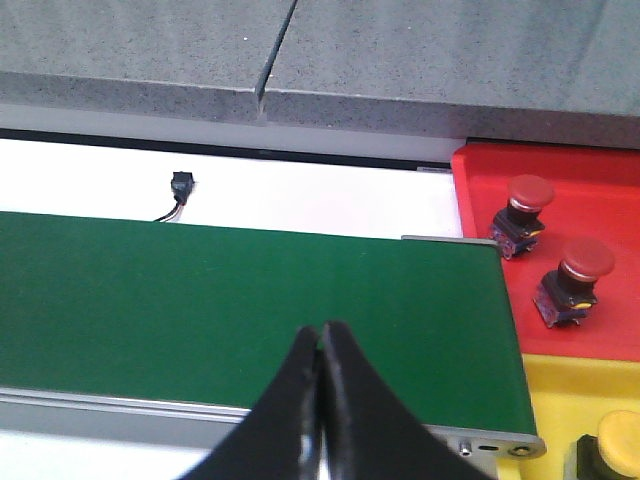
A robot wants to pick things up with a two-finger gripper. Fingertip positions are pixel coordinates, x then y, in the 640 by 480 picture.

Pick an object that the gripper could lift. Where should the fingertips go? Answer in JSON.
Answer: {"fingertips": [[539, 261], [611, 299]]}

